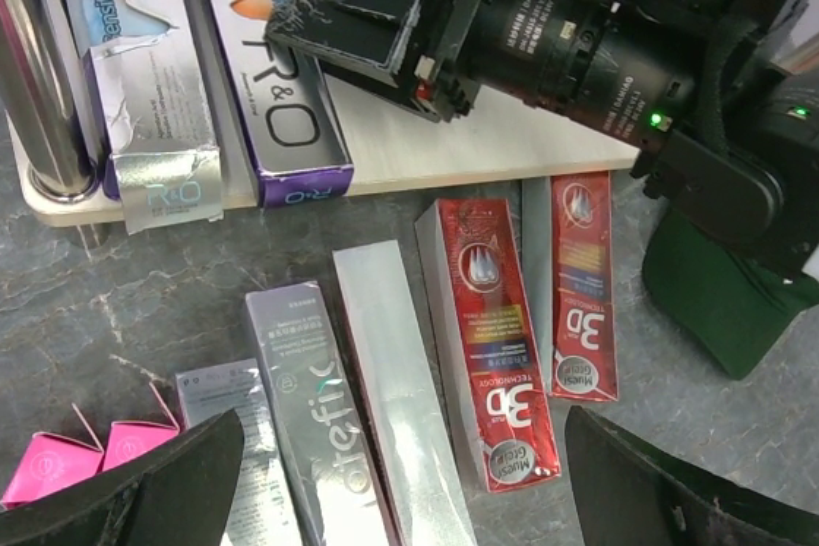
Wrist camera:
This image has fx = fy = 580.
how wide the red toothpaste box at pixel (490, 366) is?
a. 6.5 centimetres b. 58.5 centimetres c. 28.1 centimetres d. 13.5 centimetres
a. 6.5 centimetres
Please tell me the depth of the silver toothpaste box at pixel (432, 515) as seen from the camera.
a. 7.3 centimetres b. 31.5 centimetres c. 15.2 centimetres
b. 31.5 centimetres
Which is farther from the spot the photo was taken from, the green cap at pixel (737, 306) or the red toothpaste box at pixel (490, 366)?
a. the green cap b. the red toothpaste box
a. the green cap
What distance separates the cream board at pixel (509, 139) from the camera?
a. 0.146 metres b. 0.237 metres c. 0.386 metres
c. 0.386 metres
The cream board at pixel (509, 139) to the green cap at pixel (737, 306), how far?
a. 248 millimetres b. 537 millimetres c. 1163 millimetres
a. 248 millimetres
